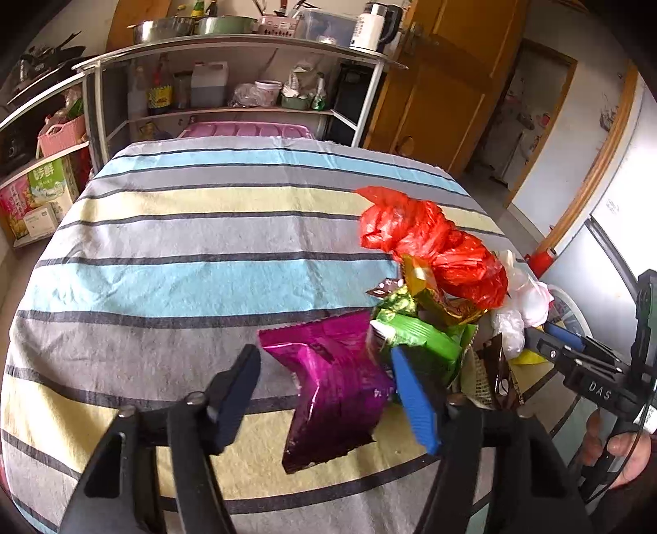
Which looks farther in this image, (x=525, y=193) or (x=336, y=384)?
(x=525, y=193)

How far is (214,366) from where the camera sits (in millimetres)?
121

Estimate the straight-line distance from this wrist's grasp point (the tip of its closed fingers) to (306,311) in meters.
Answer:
0.034

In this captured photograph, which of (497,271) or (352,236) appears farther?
(352,236)

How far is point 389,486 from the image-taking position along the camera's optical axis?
0.097m

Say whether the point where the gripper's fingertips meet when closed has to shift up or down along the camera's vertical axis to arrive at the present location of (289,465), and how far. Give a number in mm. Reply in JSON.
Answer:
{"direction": "down", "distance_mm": 38}

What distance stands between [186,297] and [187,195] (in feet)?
0.399

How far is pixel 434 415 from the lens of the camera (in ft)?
0.208

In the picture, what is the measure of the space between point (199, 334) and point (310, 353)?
2.75 inches

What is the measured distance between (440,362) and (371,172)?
287 mm

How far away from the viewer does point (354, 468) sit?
102 millimetres

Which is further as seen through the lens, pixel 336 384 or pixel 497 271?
pixel 497 271

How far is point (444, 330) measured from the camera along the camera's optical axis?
12.2 centimetres

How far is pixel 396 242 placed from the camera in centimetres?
15.8

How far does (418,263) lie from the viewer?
0.446 ft

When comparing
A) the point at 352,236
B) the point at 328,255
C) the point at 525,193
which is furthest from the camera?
the point at 525,193

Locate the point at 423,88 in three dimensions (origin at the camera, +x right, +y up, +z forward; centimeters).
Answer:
(47.2, 92.1, 87.1)

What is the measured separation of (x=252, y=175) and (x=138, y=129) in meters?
1.092

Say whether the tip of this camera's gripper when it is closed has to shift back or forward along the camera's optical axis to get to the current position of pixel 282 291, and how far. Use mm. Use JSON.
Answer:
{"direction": "forward", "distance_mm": 33}

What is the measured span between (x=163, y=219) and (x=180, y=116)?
1.055 metres

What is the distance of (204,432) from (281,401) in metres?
0.064

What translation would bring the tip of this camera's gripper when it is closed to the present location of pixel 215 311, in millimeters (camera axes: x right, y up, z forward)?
(-66, 17, 12)

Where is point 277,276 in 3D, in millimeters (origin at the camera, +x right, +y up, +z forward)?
(-32, 4, 171)

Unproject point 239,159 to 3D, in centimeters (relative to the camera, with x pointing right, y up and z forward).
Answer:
(-10.4, 14.8, 26.9)

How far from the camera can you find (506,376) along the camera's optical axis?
140 mm

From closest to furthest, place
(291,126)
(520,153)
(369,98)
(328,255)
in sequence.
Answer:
(328,255)
(369,98)
(291,126)
(520,153)

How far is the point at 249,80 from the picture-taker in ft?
2.900
